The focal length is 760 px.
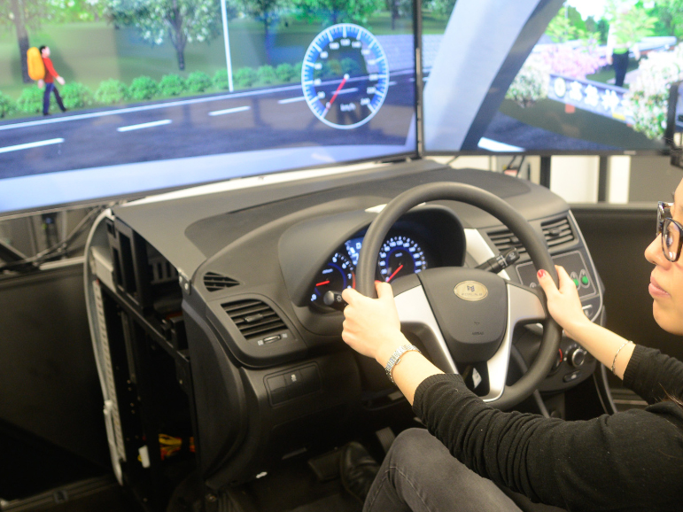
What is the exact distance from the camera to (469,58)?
91.1 inches

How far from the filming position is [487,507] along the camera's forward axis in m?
1.16

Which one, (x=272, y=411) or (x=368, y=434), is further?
(x=368, y=434)

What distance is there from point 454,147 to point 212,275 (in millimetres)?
1178

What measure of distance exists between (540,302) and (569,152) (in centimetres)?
109

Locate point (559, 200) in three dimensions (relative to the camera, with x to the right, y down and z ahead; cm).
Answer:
(54, -14, 189)

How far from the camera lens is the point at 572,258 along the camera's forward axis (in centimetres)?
181

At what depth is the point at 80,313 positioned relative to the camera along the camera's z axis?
7.41 ft

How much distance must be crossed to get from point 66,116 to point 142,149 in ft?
0.64

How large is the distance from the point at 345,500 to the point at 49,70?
1342 mm

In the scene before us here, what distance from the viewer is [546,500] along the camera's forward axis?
3.14 ft

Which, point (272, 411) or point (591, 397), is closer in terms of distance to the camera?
point (272, 411)

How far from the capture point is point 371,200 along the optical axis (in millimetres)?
1706

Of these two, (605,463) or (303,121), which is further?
(303,121)

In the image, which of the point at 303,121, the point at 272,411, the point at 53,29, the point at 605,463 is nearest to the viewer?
the point at 605,463

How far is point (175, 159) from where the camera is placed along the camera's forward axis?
2022 mm

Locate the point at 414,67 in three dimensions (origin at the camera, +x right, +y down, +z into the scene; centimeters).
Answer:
(22, -57, 232)

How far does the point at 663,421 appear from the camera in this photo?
0.88m

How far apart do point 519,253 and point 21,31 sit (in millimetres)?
1249

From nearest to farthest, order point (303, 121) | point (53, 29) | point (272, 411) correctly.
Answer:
point (272, 411) → point (53, 29) → point (303, 121)

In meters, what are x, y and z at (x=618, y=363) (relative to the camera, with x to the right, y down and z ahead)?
(0.52, 0.20, 1.42)

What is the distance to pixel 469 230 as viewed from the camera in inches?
66.2

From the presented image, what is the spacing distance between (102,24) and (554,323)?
1280 millimetres
